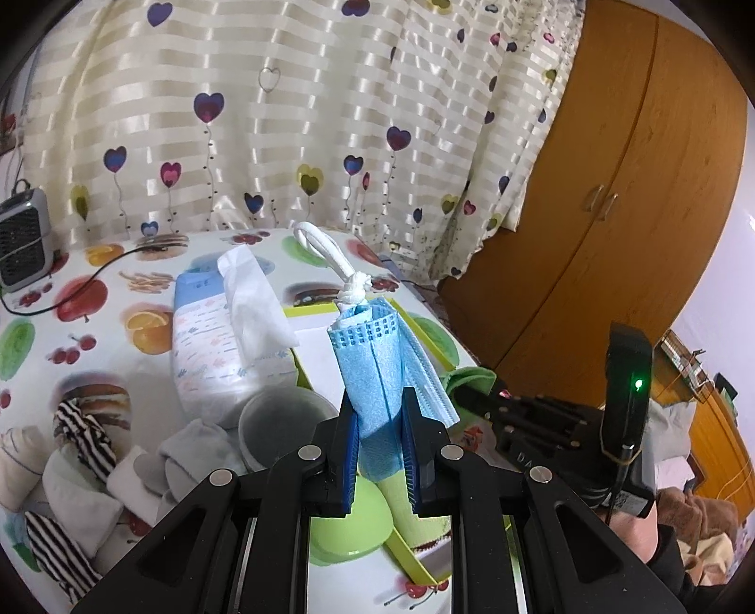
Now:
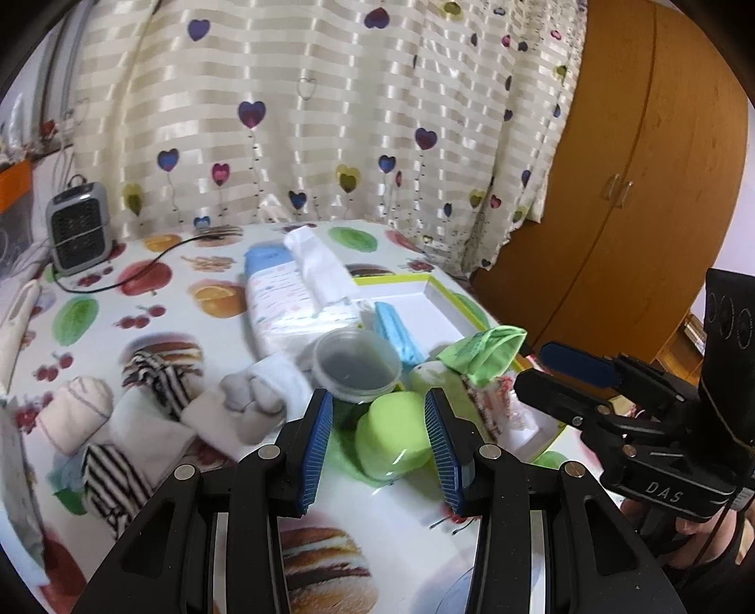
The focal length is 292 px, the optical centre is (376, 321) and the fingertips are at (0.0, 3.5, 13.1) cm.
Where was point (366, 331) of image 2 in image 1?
[303, 390]
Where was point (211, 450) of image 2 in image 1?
[140, 521]
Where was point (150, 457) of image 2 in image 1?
[82, 529]
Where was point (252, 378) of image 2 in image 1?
[166, 457]
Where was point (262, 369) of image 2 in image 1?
[175, 447]
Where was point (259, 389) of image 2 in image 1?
[171, 475]
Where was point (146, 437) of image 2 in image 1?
[75, 507]
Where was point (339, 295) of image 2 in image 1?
[268, 347]
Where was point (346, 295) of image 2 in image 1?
[278, 346]
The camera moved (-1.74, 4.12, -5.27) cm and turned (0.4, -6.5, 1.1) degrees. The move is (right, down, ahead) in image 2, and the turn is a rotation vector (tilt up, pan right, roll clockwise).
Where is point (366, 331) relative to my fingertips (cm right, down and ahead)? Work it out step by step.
In image 1: (303, 390)
Lens distortion: small
Corrected for the turn = (303, 390) rotated by (-0.4, 6.5, -1.1) degrees = (339, 392)
Disparity in y = 392 − 331 = 61 px
Pixels from centre = 392 − 321 = 71 px
Depth = (focal length × move down − pixels from centre × move ahead) ÷ disparity = (292 × 4.12 − 71 × (-5.27)) ÷ 61 = (1203.04 − (-374.17)) ÷ 61 = 1577.21 ÷ 61 = 25.9 cm
Right of the camera = (x − centre x) × depth ÷ focal length = (366 − 376) × 25.9 ÷ 292 = -0.9 cm
Down from the camera = (y − centre y) × depth ÷ focal length = (331 − 321) × 25.9 ÷ 292 = 0.9 cm
Offset = (right, down, depth) − fingertips = (-0.9, 0.9, 25.9) − (0.0, 3.5, 13.1) = (-0.9, -2.6, 12.8) cm
If I closed now, would that point be between the fingertips? no
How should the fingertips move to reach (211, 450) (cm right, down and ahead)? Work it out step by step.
In image 1: (140, 521)
Lens distortion: too large to triangulate
Depth by eye ≈ 18.5 cm
Right of the camera ≈ -13.0 cm
Down from the camera ≈ 10.1 cm
Offset = (right, down, depth) − fingertips = (-13.0, 10.1, 18.5) − (0.0, 3.5, 13.1) = (-13.0, 6.6, 5.4) cm
If I closed now, would that point be between the fingertips? no
